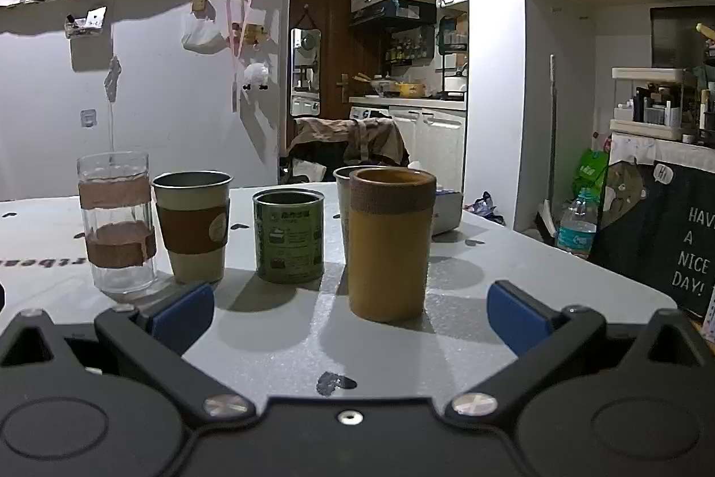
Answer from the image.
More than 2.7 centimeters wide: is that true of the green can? yes
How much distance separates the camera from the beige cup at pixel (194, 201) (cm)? roughly 36.3 centimeters
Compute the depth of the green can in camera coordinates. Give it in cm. roughly 39.0 centimeters
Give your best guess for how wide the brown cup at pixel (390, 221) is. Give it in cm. roughly 6.5 centimeters
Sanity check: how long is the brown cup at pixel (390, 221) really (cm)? roughly 13.1 centimeters
